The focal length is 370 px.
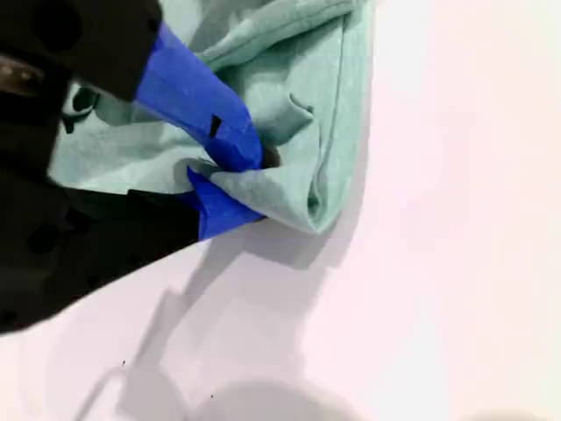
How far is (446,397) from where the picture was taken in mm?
105

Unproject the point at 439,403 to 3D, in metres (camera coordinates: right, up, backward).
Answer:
(0.038, -0.060, -0.105)

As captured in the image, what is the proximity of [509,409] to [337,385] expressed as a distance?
0.152 ft

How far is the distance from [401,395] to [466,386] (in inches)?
0.71

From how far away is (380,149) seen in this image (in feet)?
0.46

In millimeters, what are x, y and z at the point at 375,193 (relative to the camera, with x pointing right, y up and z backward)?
(27, 4, -136)

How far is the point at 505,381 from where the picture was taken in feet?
0.33

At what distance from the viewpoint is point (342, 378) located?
119mm

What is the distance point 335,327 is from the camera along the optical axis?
0.12m

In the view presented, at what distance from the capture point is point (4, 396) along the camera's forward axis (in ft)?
0.62

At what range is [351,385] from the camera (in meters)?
0.12

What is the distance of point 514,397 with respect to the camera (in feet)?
0.32

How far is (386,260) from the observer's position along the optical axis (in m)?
0.12

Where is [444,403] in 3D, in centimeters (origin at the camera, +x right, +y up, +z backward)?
(3.9, -6.0, -10.5)
